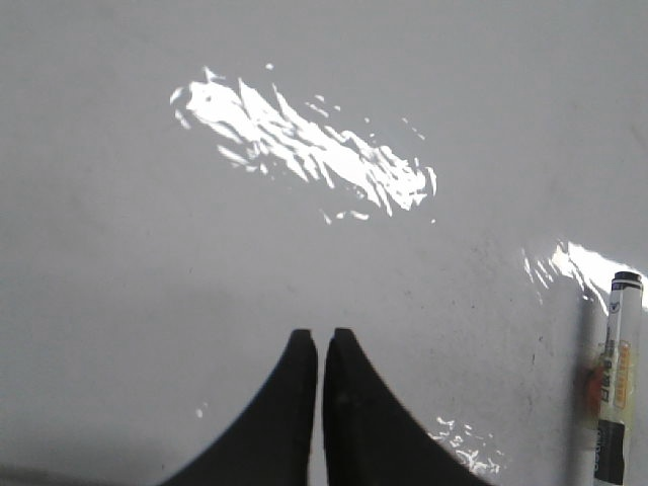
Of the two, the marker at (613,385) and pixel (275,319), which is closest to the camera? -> pixel (275,319)
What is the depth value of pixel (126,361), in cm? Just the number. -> 18.5
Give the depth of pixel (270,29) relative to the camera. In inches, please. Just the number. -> 8.9
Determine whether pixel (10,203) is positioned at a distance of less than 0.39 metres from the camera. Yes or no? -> Yes.
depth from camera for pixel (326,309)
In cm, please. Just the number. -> 22.1
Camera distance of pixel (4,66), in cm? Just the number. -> 17.9
